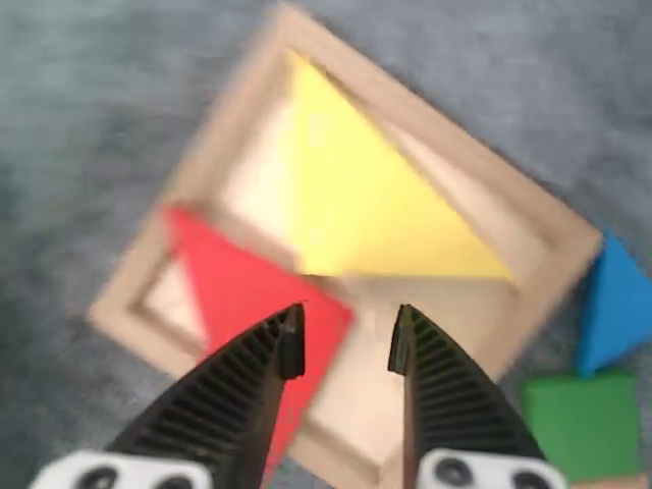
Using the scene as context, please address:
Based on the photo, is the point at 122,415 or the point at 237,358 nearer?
the point at 237,358

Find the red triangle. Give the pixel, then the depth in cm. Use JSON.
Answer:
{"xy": [256, 295], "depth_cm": 15.4}

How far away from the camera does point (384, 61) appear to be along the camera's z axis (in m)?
0.151

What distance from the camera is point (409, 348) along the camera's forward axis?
109 millimetres

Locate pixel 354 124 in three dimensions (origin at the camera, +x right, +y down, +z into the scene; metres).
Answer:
(0.010, -0.036, 0.144)

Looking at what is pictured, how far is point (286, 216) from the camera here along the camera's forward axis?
15.4cm

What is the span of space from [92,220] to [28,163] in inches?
1.15

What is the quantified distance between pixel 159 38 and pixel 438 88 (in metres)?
0.093

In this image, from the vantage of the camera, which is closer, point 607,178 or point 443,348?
point 443,348

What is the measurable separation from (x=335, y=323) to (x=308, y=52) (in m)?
0.087

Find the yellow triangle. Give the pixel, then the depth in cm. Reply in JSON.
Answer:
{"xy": [377, 204], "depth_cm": 14.7}

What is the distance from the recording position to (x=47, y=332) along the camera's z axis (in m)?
0.167

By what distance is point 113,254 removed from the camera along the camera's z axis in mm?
162

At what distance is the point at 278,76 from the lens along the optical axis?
0.479ft

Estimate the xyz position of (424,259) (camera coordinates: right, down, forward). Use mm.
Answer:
(33, 6, 148)

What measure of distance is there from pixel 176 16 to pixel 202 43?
12mm

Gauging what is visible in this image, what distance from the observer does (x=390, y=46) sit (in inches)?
5.92

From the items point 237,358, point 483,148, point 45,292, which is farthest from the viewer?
point 45,292

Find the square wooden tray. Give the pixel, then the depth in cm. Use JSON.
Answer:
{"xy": [199, 168], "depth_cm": 14.9}

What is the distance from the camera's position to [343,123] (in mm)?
144
